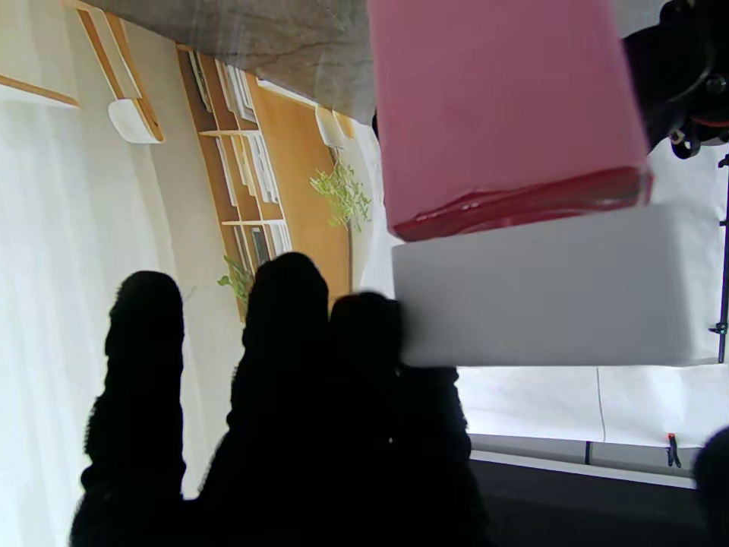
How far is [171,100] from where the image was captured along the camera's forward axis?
451 mm

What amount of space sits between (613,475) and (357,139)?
367.7 centimetres

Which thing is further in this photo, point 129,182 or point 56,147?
point 129,182

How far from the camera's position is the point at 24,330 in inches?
11.18

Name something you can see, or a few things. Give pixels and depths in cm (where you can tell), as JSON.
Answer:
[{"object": "scraper", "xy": [547, 296], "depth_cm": 8.1}, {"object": "container", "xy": [501, 107]}]

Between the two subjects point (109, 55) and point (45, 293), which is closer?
point (45, 293)

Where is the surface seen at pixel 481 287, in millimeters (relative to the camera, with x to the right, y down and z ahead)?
(24, 3, 88)

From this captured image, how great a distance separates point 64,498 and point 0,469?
4.8cm

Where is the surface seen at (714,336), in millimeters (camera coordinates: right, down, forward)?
(1190, 214, 1473)

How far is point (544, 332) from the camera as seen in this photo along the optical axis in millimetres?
81

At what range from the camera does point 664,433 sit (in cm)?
149.8

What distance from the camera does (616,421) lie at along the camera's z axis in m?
1.535

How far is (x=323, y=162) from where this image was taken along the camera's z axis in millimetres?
668

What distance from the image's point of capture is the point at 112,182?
1.204ft

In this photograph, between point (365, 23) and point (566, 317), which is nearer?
point (566, 317)

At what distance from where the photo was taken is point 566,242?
0.080m

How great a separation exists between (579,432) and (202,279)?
1599mm

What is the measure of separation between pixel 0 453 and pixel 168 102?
1.191ft
